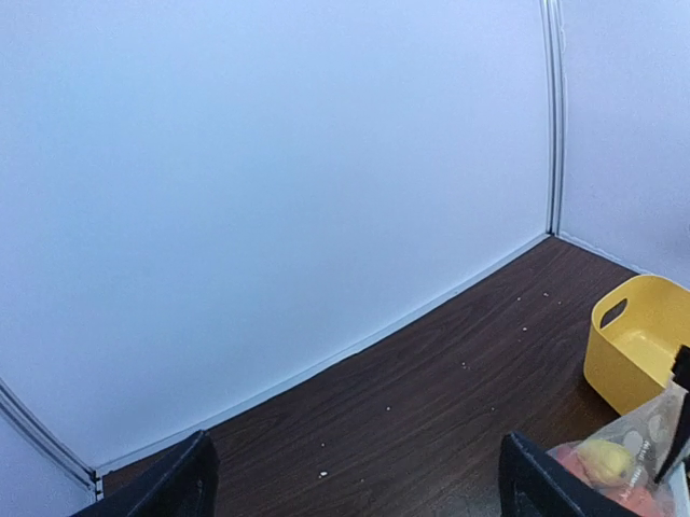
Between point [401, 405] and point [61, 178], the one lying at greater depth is point [401, 405].
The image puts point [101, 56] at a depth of 310 mm.
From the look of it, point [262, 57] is 410 mm from the camera.
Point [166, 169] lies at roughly 406 mm from the camera.
